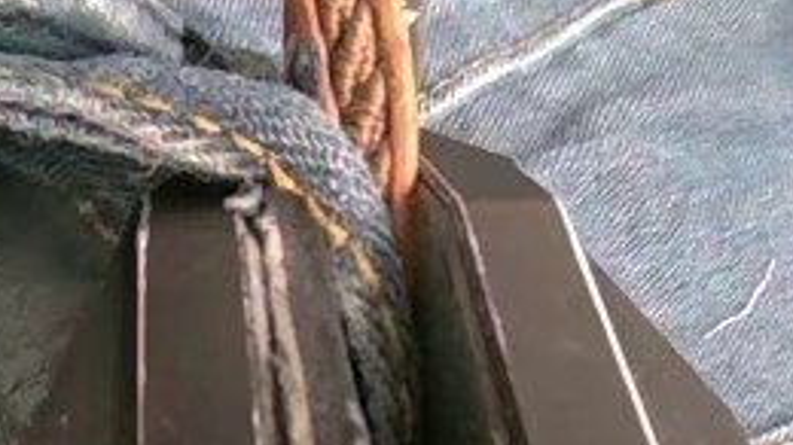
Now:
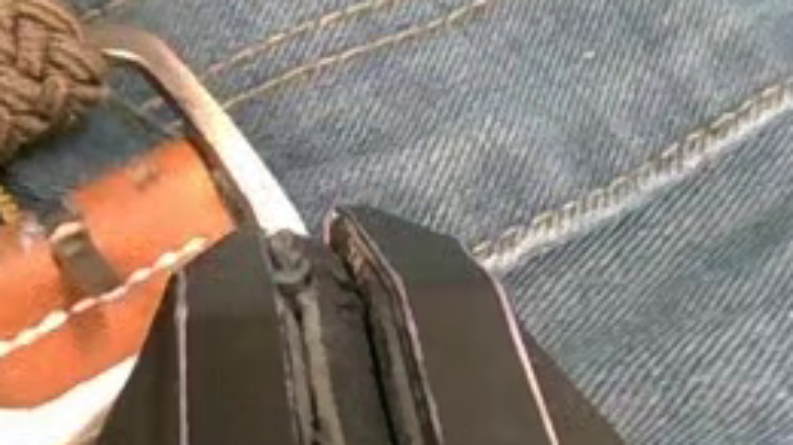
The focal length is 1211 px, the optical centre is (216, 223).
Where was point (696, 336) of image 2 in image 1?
hidden
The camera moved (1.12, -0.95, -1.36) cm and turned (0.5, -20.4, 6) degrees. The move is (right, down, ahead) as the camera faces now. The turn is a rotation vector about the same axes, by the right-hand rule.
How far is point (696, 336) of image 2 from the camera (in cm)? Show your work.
In image 1: hidden, so can't triangulate
Depth by eye: about 12.7 cm
